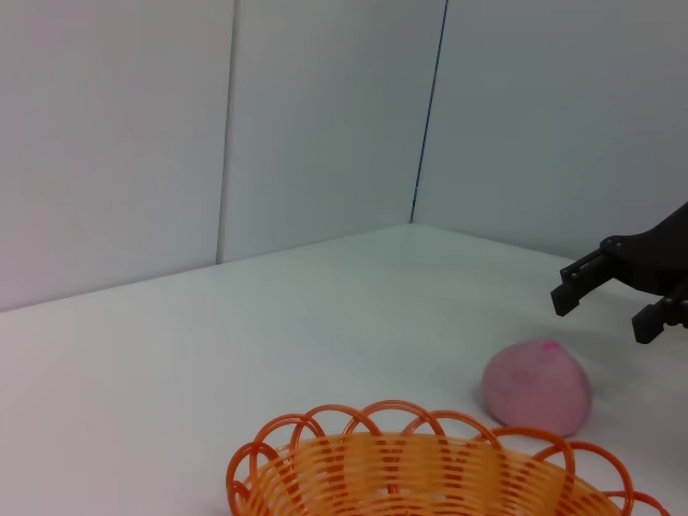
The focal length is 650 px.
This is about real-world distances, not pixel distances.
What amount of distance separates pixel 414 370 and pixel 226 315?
0.152 m

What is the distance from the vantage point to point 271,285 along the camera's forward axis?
0.586m

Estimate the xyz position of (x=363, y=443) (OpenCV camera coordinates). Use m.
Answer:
(0.012, 0.084, 0.301)

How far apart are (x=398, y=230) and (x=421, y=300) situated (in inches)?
10.66

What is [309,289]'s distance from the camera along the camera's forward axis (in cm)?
58.6

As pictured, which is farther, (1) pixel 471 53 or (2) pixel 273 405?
(1) pixel 471 53

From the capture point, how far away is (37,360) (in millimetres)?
402

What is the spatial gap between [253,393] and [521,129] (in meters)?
0.547

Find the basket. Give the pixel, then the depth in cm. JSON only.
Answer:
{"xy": [430, 473], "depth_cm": 30.4}

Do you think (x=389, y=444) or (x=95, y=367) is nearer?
(x=389, y=444)

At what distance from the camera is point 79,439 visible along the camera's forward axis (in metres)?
0.329

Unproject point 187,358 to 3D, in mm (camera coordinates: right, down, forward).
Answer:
(-97, 64, 427)

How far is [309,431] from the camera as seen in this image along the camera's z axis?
360 mm

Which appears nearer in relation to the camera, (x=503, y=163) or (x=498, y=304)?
(x=498, y=304)

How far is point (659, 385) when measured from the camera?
0.478 metres

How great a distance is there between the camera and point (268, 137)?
60.6cm

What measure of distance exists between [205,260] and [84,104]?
18.3 centimetres

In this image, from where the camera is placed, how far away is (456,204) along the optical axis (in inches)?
33.90
